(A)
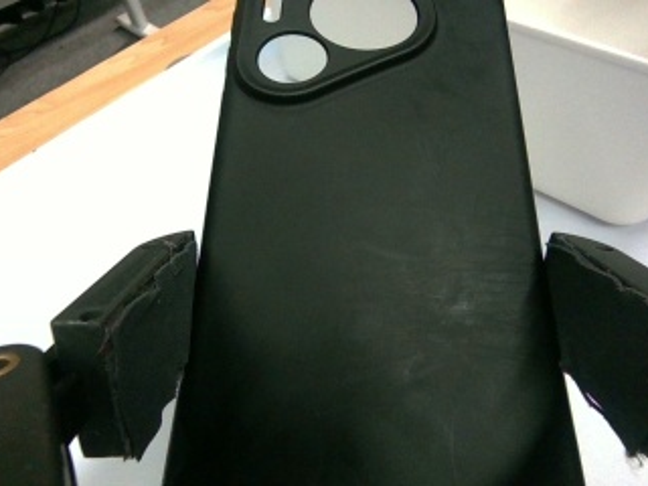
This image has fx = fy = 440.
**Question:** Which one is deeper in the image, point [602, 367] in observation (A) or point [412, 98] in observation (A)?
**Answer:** It's point [412, 98] in observation (A).

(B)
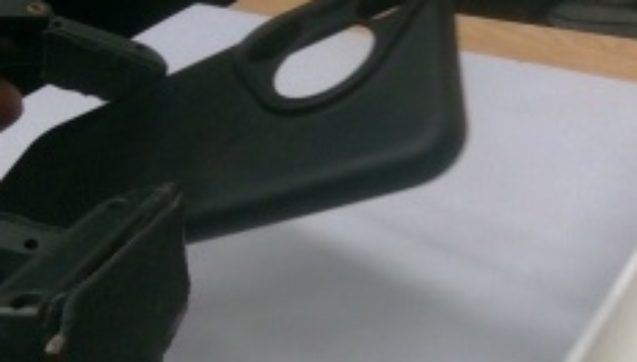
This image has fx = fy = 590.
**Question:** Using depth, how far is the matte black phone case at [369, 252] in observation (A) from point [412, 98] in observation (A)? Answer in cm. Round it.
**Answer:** Approximately 4 centimeters.

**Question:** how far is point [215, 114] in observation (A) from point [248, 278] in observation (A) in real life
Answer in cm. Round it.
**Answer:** Close to 27 centimeters.

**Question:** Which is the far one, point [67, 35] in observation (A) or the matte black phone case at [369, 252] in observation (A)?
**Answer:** Probably point [67, 35] in observation (A).

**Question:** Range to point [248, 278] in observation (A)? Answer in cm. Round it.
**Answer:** Maybe 8 centimeters.

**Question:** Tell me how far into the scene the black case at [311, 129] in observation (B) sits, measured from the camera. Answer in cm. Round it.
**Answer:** That's 14 centimeters.

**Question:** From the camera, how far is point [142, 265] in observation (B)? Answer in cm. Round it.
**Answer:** The depth is 8 centimeters.

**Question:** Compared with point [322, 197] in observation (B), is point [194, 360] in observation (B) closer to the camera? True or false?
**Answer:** false

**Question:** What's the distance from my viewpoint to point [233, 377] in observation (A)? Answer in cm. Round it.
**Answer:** Roughly 8 centimeters.

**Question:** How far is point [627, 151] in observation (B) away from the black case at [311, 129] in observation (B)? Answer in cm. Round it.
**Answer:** Roughly 27 centimeters.

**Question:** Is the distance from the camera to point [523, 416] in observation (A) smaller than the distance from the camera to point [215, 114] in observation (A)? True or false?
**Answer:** true

